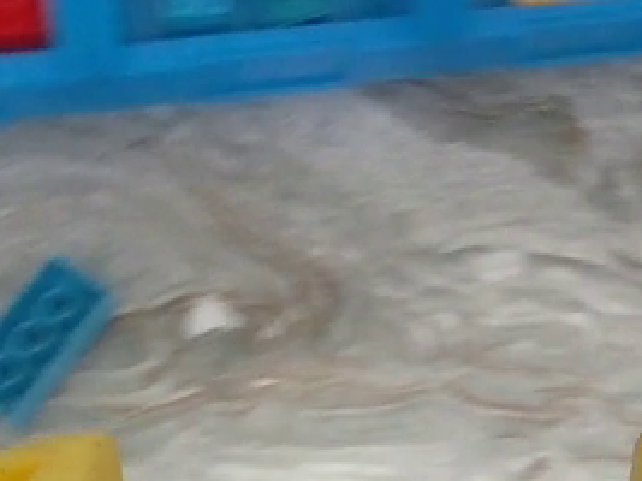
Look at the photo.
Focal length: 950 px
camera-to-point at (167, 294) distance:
41.9 cm
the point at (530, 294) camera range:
43.0 cm
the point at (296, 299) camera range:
42.2 cm
